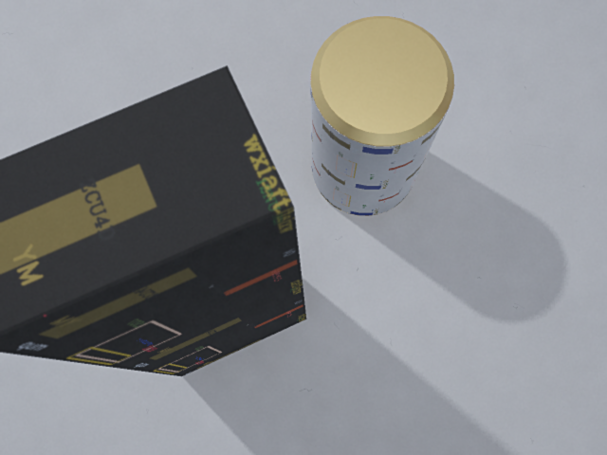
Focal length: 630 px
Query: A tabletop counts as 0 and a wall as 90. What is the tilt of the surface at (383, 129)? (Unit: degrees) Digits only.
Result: 2
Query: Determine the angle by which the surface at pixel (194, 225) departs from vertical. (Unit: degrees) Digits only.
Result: 90
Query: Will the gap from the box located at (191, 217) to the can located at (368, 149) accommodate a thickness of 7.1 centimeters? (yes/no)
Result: No
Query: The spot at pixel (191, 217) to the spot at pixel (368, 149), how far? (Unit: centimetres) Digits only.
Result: 15.1
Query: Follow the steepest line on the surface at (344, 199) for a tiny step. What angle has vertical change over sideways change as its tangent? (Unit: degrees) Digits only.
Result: 90
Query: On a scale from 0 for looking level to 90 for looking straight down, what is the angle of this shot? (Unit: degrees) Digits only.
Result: 75
